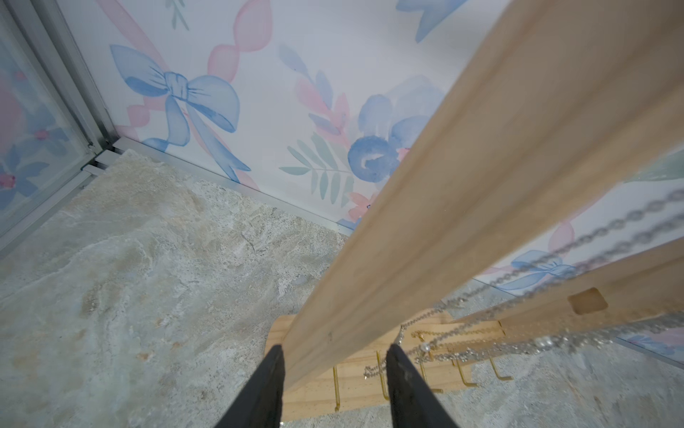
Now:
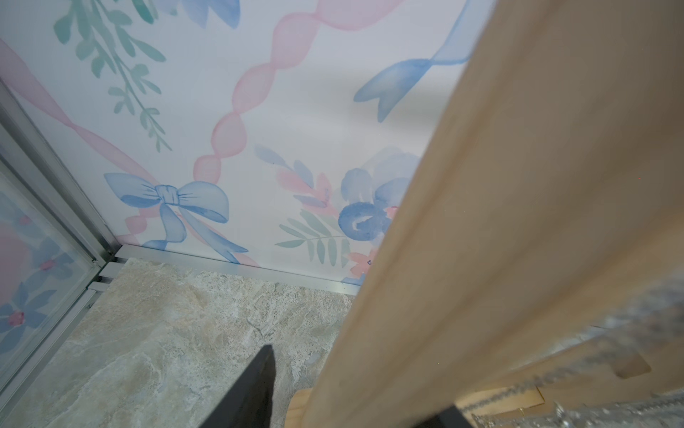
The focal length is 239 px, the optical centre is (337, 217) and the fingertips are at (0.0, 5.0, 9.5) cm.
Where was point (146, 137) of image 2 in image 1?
[162, 7]
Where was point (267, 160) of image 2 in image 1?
[289, 64]
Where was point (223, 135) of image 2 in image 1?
[246, 23]
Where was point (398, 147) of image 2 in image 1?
[427, 78]
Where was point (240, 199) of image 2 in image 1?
[252, 106]
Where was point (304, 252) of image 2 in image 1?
[306, 182]
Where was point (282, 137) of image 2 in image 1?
[310, 39]
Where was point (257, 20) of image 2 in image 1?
out of view
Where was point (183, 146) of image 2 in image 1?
[202, 28]
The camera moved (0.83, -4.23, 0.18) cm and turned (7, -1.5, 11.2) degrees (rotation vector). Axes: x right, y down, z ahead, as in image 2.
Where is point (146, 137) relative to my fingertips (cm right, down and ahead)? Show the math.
Match in image 1: (162, 7)
Lens distortion: small, but non-square pixels can throw off triangulation
Depth by eye ≈ 23.2 cm
Right of the camera ≈ -18.5 cm
Down from the camera ≈ -7.3 cm
From the fingertips = (right, down, depth) - fingertips = (-18.5, -7.3, 23.2) - (0.0, 5.0, 9.5) = (-18.5, -12.3, 13.7) cm
If I closed now, would that point be between the fingertips? no
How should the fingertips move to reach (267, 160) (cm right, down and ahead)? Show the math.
Match in image 1: (289, 64)
Lens distortion: small, but non-square pixels can throw off triangulation
Depth by eye ≈ 24.1 cm
Right of the camera ≈ -7.0 cm
Down from the camera ≈ -5.4 cm
From the fingertips = (right, down, depth) - fingertips = (-7.0, -5.4, 24.1) - (0.0, 5.0, 9.5) = (-7.0, -10.4, 14.6) cm
If I closed now, would that point be between the fingertips? no
